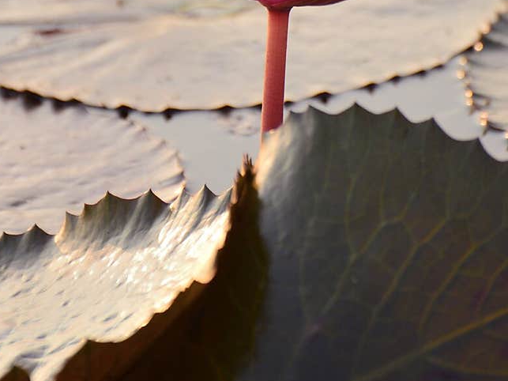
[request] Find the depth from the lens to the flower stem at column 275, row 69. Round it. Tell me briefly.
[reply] Close to 34 in.
